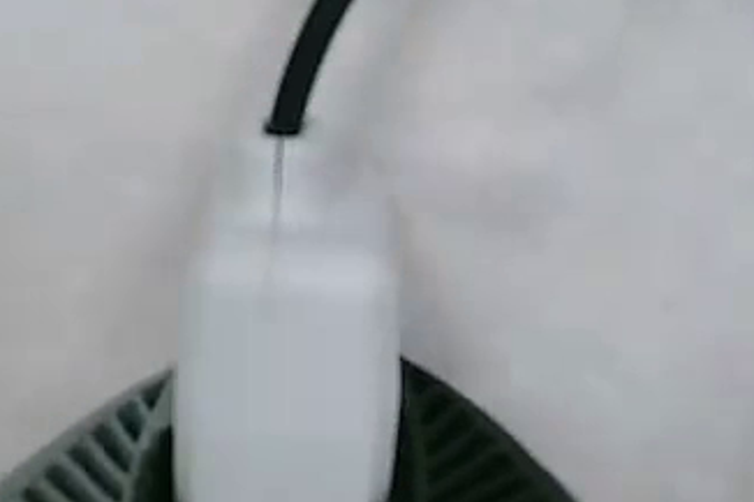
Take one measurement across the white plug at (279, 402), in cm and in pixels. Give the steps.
Actual size ≈ 2.2 cm
Edge pixels: (174, 402), (398, 402)
Apparent size = 398 − 174 = 224 px
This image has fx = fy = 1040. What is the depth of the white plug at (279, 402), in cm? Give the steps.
Distance from the camera = focal length × actual size ÷ apparent size = 1040 × 2.2 ÷ 224 = 10.2 cm
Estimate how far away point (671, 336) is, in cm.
11.9
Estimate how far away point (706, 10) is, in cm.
10.5
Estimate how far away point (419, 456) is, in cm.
10.7
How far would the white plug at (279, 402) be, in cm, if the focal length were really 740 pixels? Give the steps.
Distance from the camera = focal length × actual size ÷ apparent size = 740 × 2.2 ÷ 224 = 7.3 cm
